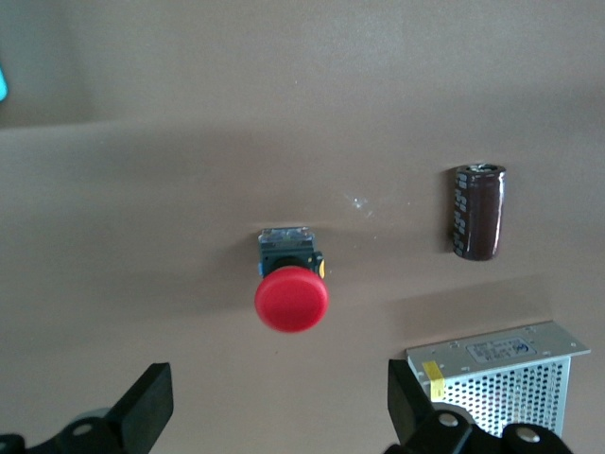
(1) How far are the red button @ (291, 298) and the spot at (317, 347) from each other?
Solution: about 119 millimeters
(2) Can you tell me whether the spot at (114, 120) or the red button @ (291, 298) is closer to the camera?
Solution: the red button @ (291, 298)
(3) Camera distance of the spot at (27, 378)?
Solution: about 277 millimeters
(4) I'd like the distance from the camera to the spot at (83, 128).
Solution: about 219 millimeters
